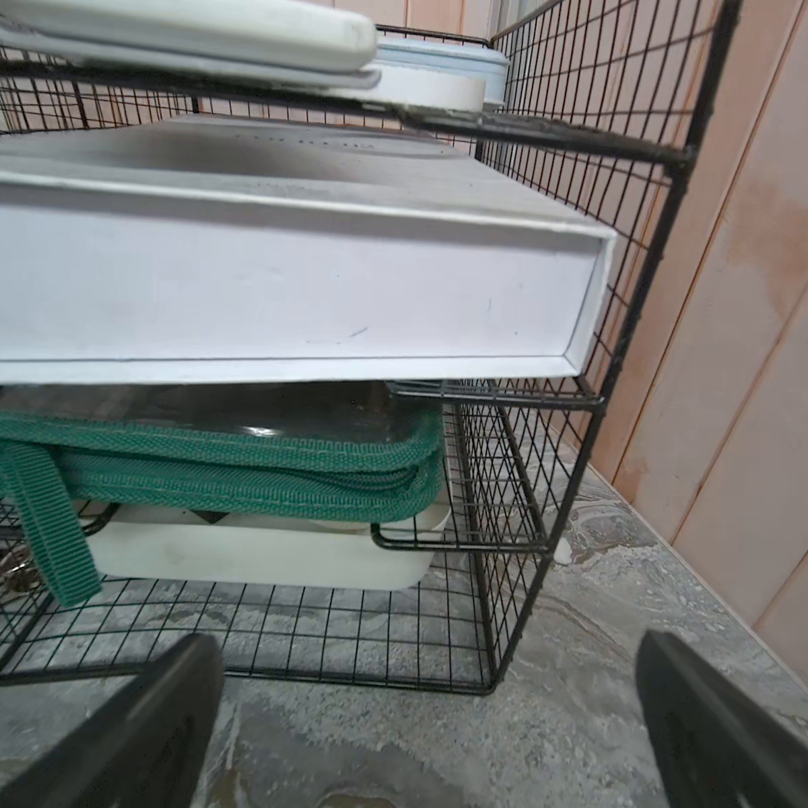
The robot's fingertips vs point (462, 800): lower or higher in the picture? Higher
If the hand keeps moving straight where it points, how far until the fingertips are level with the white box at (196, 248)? 1.9 inches
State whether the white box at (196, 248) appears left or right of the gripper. Left
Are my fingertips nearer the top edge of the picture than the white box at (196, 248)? No
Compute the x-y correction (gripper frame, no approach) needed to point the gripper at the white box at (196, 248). 2.3 inches left, 2.7 inches up
